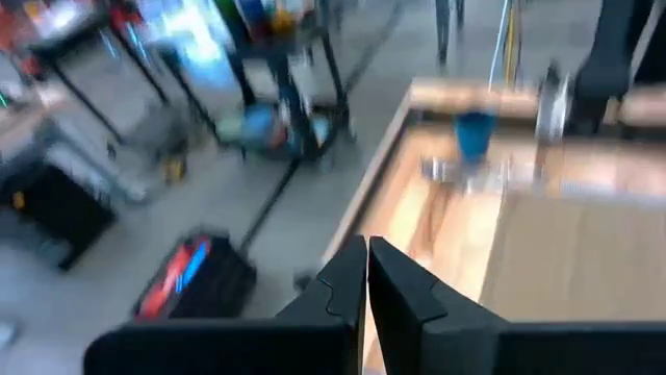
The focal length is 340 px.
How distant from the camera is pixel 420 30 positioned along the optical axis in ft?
9.012

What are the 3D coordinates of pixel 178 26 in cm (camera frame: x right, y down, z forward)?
(-71.7, -74.7, 152.0)

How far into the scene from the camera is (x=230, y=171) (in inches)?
87.89

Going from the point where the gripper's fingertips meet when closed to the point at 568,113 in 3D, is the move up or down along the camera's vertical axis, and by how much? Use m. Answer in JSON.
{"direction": "up", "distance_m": 0.166}

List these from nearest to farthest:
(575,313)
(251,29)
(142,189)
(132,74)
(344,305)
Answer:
(344,305) < (575,313) < (251,29) < (142,189) < (132,74)

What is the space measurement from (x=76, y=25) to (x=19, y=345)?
73.73 inches

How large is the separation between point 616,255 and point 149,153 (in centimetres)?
283.6

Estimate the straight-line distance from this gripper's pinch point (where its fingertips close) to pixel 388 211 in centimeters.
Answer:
58.3

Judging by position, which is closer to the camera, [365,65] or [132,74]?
[365,65]

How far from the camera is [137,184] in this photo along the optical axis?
240.1 centimetres

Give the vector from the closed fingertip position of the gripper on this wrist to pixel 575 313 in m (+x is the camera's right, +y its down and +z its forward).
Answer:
(0.338, 0.158, 0.374)

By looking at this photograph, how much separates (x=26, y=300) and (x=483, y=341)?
275.5 cm

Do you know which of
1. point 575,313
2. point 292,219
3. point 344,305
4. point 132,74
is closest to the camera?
point 344,305

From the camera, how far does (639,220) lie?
54.3 centimetres

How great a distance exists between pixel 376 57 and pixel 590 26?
1447mm

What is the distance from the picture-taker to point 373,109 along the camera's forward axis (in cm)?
224.4

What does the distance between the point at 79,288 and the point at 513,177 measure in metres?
2.295

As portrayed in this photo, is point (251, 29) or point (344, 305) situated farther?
point (251, 29)

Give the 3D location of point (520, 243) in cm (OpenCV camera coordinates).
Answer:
(31.5, 8.9, 57.1)

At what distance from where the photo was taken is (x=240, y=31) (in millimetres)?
1432

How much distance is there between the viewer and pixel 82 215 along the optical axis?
2.078 meters

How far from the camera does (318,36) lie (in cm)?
147.9

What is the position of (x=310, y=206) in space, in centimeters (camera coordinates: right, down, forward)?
(-13.8, 8.7, 184.3)

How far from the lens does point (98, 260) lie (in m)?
2.020

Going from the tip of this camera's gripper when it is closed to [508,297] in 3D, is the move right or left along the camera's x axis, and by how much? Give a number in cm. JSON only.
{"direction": "right", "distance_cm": 25.9}

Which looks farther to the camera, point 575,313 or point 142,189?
point 142,189

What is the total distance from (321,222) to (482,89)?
3.553ft
